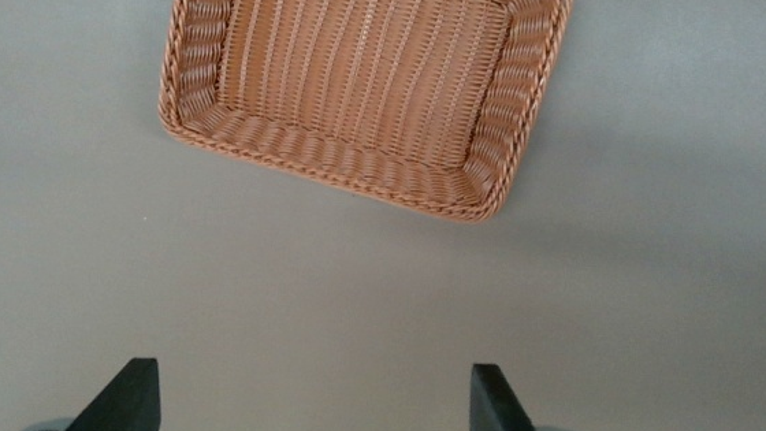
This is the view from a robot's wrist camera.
fingertips to the brown basket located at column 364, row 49 under 10 inches?
[A] No [B] Yes
[A] No
